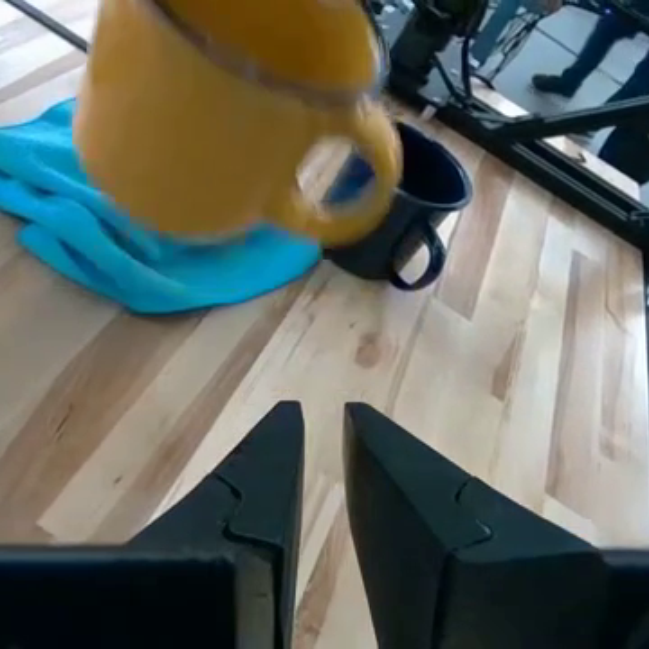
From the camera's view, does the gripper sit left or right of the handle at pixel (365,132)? Left.
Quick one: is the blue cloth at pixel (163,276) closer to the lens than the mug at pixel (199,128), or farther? Farther.
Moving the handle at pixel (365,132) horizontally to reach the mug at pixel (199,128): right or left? Left.
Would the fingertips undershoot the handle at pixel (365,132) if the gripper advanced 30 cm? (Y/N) N.
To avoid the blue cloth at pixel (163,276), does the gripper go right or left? Right.
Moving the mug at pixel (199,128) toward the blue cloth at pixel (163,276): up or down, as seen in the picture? Down.
